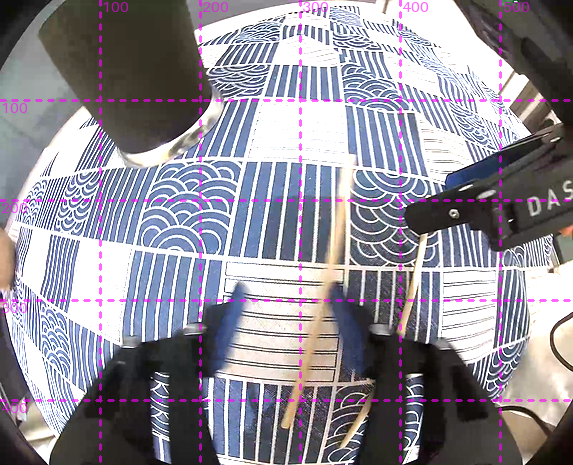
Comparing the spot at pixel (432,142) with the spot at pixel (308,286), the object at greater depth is the spot at pixel (432,142).
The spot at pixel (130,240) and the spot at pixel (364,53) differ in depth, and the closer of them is the spot at pixel (130,240).
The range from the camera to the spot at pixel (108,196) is 149 millimetres.
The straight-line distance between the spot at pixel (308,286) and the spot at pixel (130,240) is 133 millimetres.
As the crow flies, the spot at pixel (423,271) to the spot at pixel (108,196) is 262 millimetres.
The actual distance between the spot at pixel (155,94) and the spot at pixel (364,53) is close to 270 millimetres.
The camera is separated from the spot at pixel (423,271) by 129 millimetres.
